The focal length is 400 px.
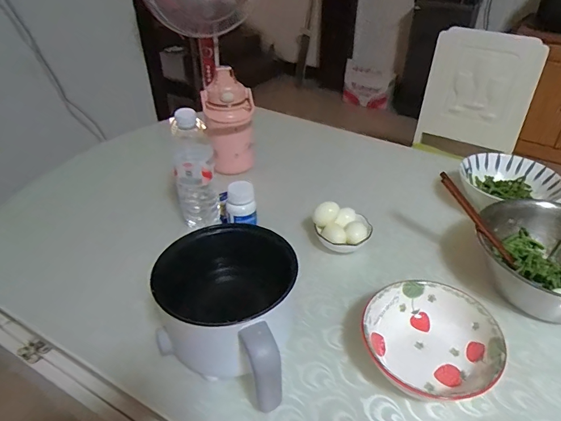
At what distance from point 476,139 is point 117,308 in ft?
4.690

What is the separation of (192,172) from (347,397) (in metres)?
0.426

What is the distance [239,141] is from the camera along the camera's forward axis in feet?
2.954

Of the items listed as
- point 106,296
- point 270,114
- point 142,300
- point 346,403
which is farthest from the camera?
point 142,300

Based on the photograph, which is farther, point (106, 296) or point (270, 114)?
point (106, 296)

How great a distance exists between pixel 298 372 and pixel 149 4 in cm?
132.1

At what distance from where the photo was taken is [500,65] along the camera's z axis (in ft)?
4.539

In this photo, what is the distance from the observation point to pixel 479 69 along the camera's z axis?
1.423 meters

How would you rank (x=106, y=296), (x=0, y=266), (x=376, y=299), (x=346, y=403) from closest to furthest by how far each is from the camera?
(x=346, y=403), (x=376, y=299), (x=0, y=266), (x=106, y=296)

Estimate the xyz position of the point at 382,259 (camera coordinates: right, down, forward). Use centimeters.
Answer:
(18.8, 8.9, 71.9)

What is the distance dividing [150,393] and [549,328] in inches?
22.66

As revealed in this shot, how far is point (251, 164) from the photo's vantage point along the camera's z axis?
38.12 inches

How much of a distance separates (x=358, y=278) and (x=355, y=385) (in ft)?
0.671

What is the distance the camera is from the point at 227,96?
832 mm

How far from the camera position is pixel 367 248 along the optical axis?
0.741 meters

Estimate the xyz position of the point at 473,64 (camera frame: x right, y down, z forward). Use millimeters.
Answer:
(721, -542, 1426)

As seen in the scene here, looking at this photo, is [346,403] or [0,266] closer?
[346,403]

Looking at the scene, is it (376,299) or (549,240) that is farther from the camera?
(549,240)

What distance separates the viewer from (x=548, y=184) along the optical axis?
77.4 centimetres

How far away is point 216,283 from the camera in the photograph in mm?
579

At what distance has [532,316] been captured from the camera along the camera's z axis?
0.589 m

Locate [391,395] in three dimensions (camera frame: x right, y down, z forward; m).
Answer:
(0.143, 0.237, 0.501)

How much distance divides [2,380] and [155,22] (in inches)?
54.82
